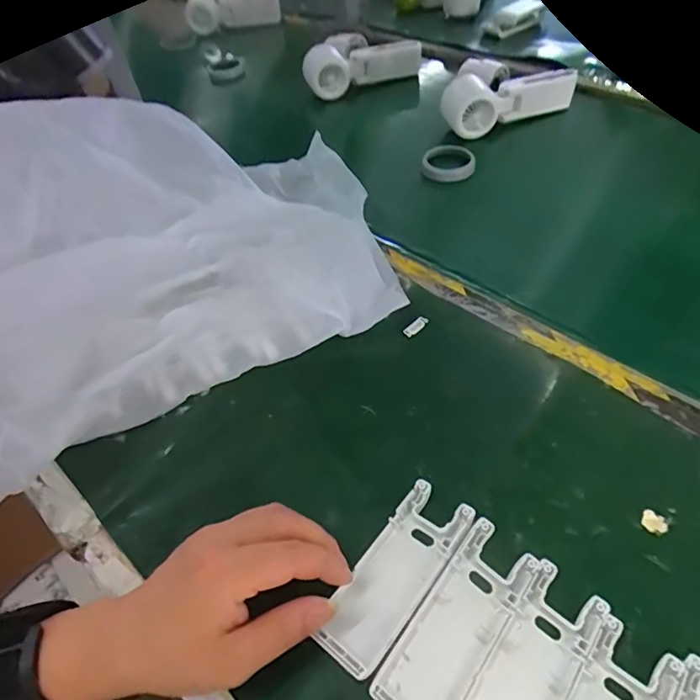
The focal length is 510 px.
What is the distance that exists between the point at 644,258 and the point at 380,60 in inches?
26.49

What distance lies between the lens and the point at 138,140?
57.0cm

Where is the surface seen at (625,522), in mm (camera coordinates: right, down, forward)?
(163, 102, 303)

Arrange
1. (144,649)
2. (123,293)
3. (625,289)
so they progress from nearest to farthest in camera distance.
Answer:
1. (144,649)
2. (123,293)
3. (625,289)

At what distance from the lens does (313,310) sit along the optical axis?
0.397 metres

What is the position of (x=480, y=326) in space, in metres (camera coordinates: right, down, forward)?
(0.105, -0.019, 0.408)

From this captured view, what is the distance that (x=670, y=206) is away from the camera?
0.976 meters

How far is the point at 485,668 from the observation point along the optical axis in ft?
0.840

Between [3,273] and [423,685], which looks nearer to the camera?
[423,685]

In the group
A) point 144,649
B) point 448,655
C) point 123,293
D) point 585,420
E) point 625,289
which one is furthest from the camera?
point 625,289

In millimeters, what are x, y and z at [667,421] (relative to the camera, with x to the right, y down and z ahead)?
(214, 48, 344)

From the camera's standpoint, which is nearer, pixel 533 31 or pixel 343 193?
pixel 343 193

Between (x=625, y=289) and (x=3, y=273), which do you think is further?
(x=625, y=289)

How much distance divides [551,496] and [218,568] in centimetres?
19.7

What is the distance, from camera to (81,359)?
37.6 centimetres

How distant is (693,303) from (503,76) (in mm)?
717

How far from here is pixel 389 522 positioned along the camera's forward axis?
0.298 m

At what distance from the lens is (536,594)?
10.66 inches

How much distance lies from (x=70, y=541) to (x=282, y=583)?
16.9 cm

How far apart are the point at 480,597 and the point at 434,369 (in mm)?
161

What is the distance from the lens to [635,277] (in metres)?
1.058

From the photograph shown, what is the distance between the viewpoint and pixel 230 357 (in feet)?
1.287

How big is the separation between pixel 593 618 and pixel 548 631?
2.4 centimetres
